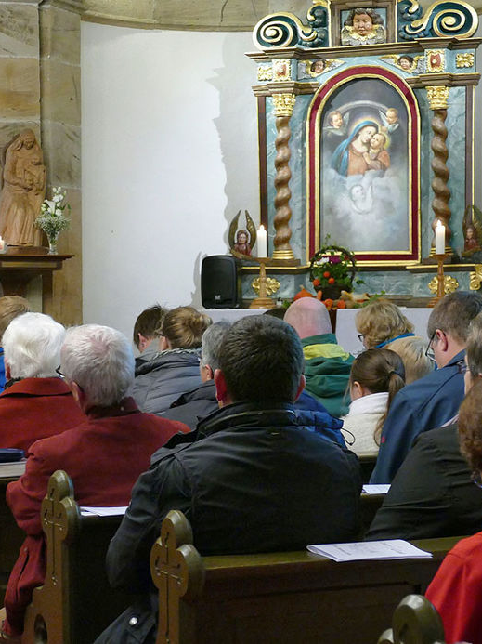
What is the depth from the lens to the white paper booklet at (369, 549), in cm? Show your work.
Opposite edges: (309, 552), (420, 548)
True size across the line of sight: about 22.1 cm
Size in the image = sqrt((420 - 309)^2 + (552 - 548)^2) = 111 px
Focal length: about 1170 px
Depth = focal length * true size / size in the image = 1170 * 22.1 / 111 = 232.9 cm
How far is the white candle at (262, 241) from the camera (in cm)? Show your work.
Opposite edges: (261, 224), (261, 258)
True size across the line of sight: about 27.0 cm
Size in the image = 258 - 224 = 34 px
Depth = focal length * true size / size in the image = 1170 * 27.0 / 34 = 929.1 cm
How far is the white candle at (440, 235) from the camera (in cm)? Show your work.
Opposite edges: (439, 219), (439, 255)
True size across the line of sight: about 27.4 cm
Size in the image = 255 - 219 = 36 px
Depth = focal length * true size / size in the image = 1170 * 27.4 / 36 = 890.5 cm
